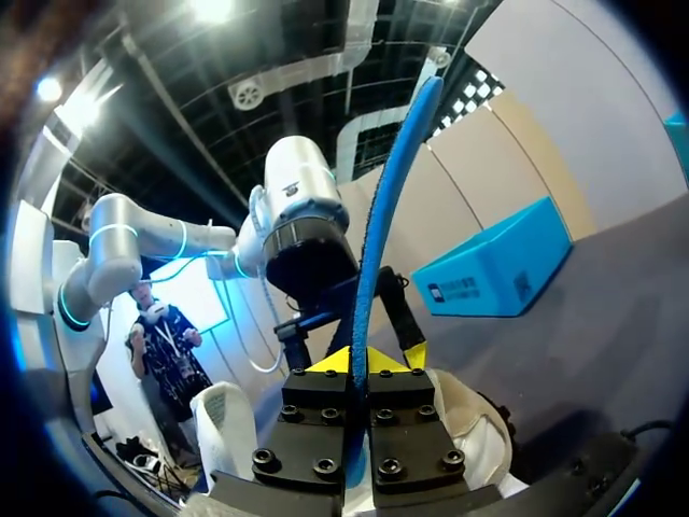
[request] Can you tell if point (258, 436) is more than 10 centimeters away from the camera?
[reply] yep
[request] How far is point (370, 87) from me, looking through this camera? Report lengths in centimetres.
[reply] 384
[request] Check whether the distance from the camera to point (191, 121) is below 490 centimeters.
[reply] yep
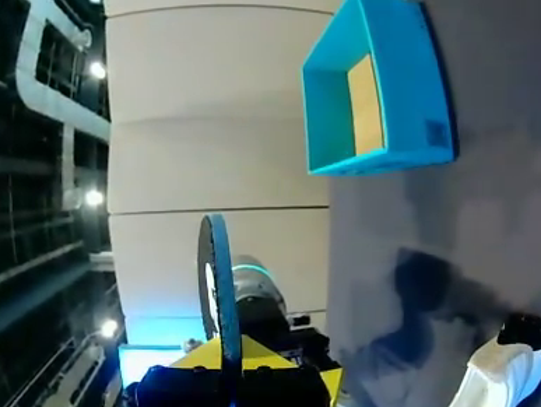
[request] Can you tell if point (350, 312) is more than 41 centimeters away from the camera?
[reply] yep
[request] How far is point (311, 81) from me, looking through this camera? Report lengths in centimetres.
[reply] 74
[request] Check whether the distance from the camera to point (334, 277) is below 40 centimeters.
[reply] nope
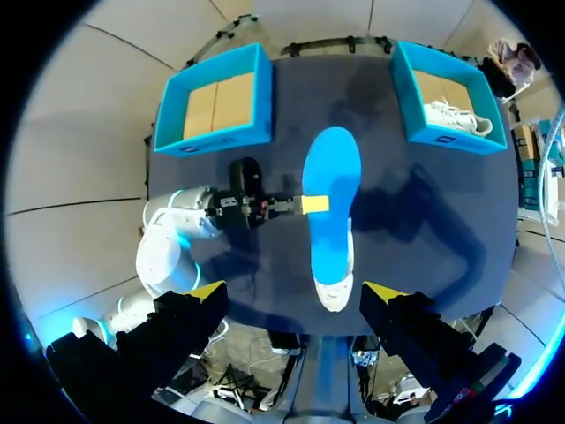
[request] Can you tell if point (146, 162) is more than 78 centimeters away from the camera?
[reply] yep
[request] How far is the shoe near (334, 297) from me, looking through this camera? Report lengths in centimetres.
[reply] 45
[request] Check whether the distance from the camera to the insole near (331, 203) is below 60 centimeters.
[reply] yep
